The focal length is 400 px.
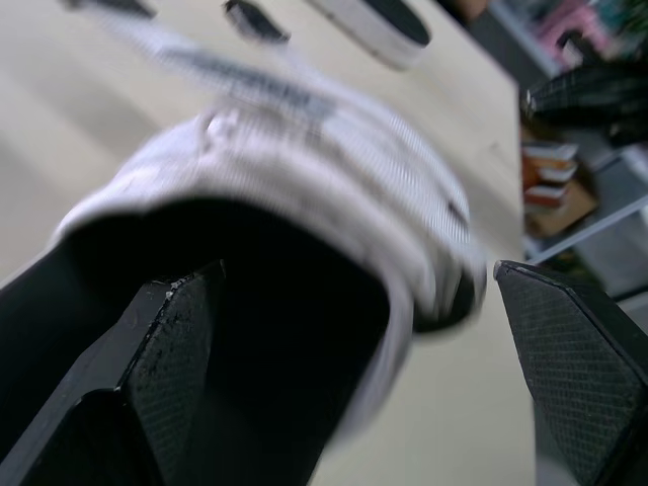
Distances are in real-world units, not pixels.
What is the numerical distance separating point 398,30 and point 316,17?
67 millimetres

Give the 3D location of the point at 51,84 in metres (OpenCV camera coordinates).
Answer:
(-0.107, -0.062, 0.153)

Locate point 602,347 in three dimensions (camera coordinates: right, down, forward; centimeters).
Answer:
(4.5, 1.7, 6.3)

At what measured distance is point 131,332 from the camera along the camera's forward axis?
0.065 metres

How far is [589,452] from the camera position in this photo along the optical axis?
64 mm

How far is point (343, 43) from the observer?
31.2 centimetres

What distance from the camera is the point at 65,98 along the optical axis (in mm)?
154

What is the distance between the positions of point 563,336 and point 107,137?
0.165 m

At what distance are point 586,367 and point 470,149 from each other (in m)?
0.321

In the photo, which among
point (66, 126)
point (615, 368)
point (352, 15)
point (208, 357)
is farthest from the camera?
point (352, 15)

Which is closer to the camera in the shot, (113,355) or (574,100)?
(113,355)

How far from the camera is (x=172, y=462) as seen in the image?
0.214ft

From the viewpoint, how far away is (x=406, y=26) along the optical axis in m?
0.331

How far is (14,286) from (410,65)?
13.71 inches

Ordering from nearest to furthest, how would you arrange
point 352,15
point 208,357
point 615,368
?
1. point 615,368
2. point 208,357
3. point 352,15

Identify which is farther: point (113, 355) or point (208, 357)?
point (208, 357)

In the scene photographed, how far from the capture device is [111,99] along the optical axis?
16.5cm

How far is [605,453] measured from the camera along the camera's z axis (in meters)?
0.061

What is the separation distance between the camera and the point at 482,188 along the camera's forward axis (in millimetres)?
332

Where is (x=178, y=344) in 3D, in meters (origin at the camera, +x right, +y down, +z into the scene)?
(-0.027, 0.018, 0.072)

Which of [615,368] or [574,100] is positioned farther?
[574,100]

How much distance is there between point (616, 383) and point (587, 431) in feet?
0.036

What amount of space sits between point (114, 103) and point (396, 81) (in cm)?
23.8
